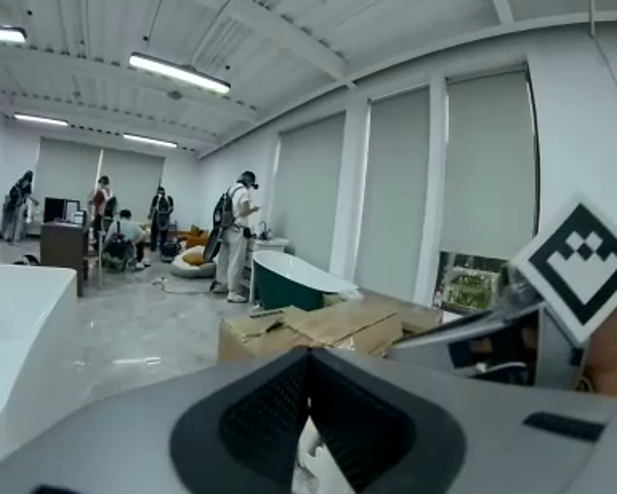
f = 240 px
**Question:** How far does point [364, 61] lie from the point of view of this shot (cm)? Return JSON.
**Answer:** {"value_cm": 208.9}

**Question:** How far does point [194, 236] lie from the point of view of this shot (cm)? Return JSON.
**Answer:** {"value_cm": 482.3}

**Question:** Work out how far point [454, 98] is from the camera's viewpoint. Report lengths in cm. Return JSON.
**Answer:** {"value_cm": 180.8}

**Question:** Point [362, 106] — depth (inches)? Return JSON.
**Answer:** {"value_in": 95.9}

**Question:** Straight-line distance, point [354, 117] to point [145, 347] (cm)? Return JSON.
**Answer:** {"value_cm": 298.2}

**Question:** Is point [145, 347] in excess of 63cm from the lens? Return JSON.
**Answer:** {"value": true}

